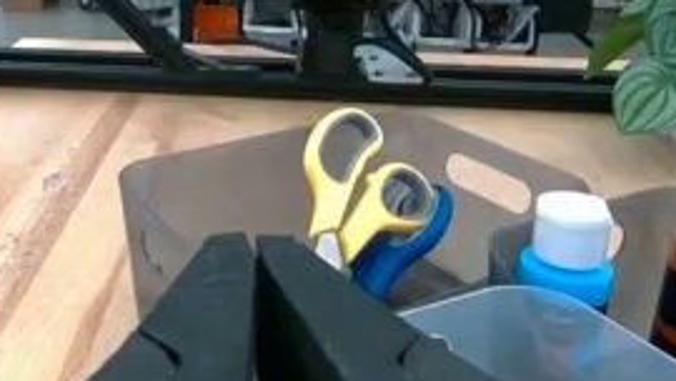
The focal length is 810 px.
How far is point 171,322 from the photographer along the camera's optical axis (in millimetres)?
76

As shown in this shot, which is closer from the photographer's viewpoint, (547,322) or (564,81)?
(547,322)

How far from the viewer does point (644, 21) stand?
2.195 feet

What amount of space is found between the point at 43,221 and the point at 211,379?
1.523 feet

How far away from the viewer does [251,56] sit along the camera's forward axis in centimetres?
79.8

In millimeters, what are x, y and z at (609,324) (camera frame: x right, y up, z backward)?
(90, -45, -308)

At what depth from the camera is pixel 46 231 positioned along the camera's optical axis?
0.485 m

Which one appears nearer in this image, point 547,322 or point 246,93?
point 547,322

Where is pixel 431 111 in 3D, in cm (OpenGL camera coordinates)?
(7.8, 7.1, -74.3)

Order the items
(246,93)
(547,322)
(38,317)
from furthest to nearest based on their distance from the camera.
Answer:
(246,93), (38,317), (547,322)

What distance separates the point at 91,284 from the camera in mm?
435

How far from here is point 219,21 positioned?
2.774 m

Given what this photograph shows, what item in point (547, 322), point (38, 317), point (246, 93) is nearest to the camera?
point (547, 322)

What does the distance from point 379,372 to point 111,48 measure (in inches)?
30.82

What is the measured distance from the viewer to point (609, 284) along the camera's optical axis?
339mm

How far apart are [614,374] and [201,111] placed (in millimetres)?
475

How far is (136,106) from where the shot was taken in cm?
70.0

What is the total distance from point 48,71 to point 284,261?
27.78 inches

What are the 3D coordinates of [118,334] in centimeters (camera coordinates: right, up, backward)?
(-11.1, -7.3, -39.9)

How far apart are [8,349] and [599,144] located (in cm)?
48.9

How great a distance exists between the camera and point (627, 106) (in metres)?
0.629

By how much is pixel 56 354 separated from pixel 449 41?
2130 millimetres
